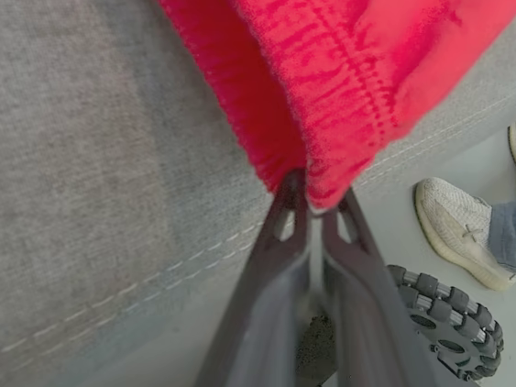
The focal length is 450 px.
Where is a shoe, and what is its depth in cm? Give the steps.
Pixel: (450, 211)
Opposite edges: (447, 259), (485, 203)
Size in the image = sqrt((485 - 447)**2 + (259 - 203)**2) = 68 px
Actual size ~ 10.9 cm
Depth = focal length * actual size / size in the image = 450 * 10.9 / 68 = 72.1 cm
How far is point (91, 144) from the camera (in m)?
0.097
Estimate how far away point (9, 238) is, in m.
0.085
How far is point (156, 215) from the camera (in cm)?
10.7
